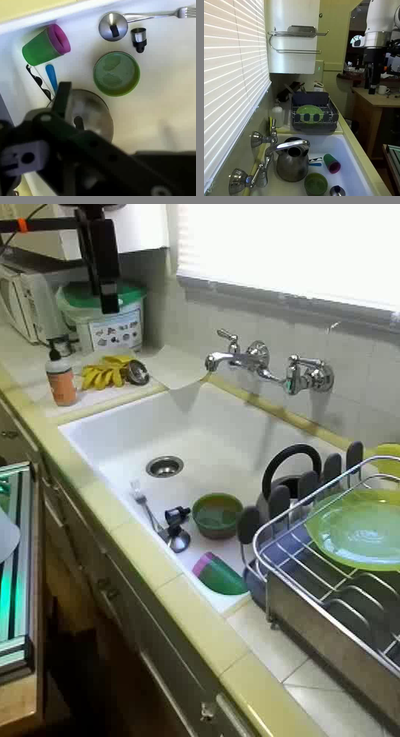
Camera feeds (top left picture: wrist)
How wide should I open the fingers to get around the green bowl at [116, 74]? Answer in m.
0.12 m
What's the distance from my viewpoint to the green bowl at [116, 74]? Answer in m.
0.69 m
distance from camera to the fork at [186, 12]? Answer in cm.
67 cm
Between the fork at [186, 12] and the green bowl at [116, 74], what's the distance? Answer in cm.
23 cm
